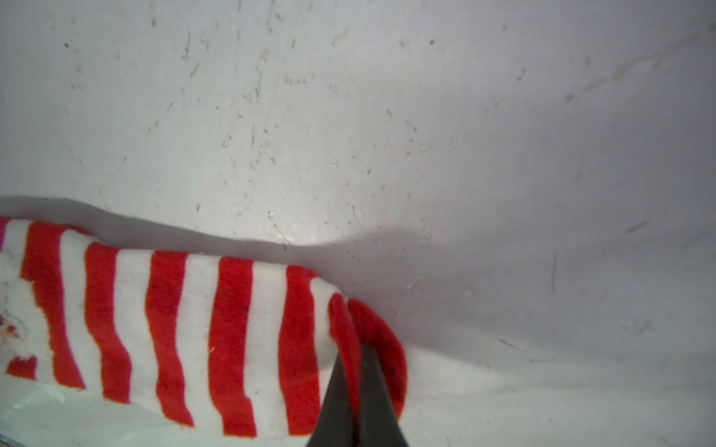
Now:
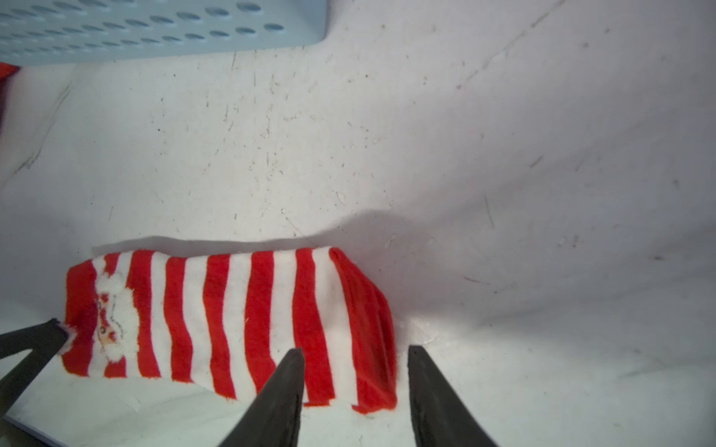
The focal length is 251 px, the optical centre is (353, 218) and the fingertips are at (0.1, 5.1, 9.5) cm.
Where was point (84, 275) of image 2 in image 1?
out of view
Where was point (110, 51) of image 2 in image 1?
out of view
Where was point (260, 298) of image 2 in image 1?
[231, 324]
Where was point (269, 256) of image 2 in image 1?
[247, 267]
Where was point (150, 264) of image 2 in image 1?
[59, 249]
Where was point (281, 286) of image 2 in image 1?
[262, 312]
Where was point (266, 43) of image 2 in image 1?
out of view
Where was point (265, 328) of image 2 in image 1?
[238, 363]
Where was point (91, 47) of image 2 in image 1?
out of view
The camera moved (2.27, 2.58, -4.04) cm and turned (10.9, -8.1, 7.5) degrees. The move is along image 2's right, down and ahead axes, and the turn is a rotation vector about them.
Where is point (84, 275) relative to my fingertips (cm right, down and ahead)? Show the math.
Match in image 1: out of view, so can't triangulate
Estimated depth: about 18.2 cm
Right of the camera: about -19.6 cm
Down from the camera: about 3.9 cm
Offset = (right, down, depth) - fingertips = (-19.6, 3.9, 18.2) - (0.1, 5.1, 9.5) = (-19.7, -1.2, 8.7) cm
Between the fingers? no
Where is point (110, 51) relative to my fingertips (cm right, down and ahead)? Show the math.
Match in image 1: out of view, so can't triangulate
Estimated depth: about 14.9 cm
Right of the camera: about -14.5 cm
Down from the camera: about -9.2 cm
Offset = (right, down, depth) - fingertips = (-14.5, -9.2, 14.9) - (0.1, 5.1, 9.5) = (-14.6, -14.3, 5.4) cm
Between the fingers? no
